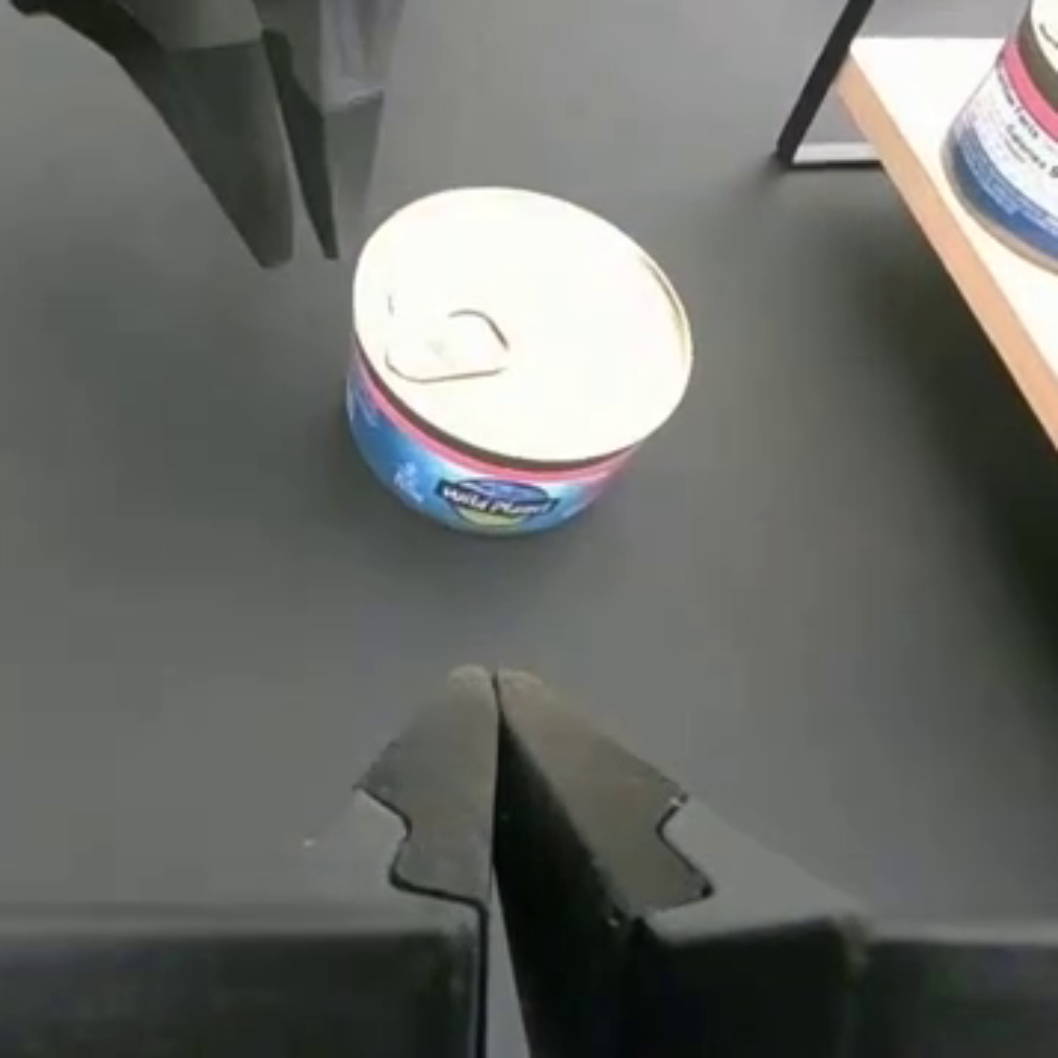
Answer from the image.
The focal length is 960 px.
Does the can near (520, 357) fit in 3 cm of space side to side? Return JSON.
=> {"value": false}
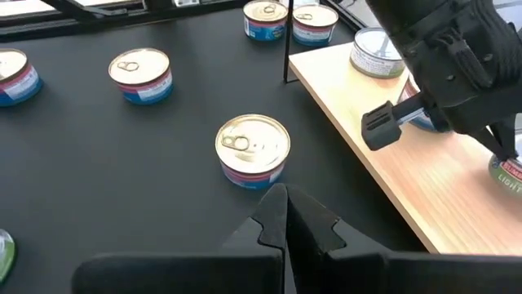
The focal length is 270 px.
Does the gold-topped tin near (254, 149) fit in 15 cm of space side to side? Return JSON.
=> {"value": true}
